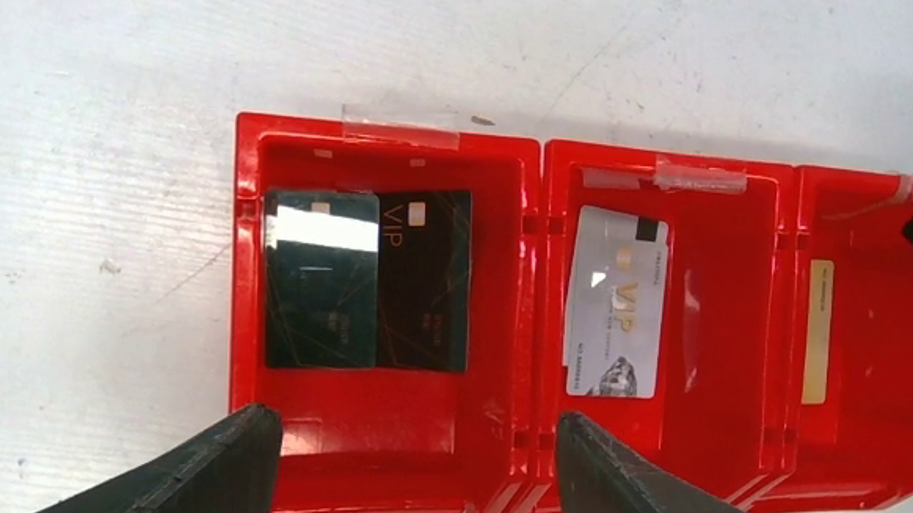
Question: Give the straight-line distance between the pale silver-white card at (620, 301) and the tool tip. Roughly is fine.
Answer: 250 mm

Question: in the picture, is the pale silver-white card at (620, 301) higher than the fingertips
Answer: yes

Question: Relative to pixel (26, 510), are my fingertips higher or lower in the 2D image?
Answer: higher

